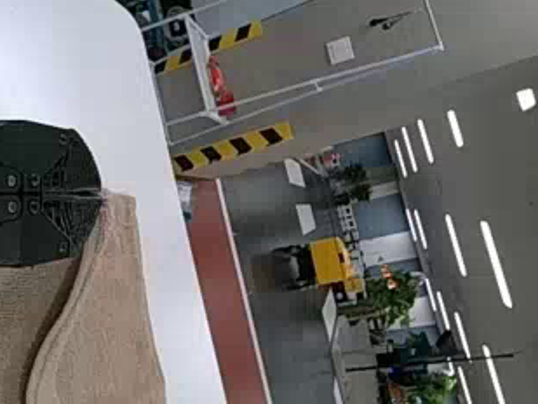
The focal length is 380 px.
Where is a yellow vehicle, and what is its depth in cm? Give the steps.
Location: (324, 262)
Edges: (318, 241), (318, 284)
Span in the image = 284 - 241 = 43 px
Physical span: about 53.8 cm
Depth = focal length * physical span / span in the image = 380 * 53.8 / 43 = 475.4 cm
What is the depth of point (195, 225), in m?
2.60
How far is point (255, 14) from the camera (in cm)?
224.1
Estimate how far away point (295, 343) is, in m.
4.30
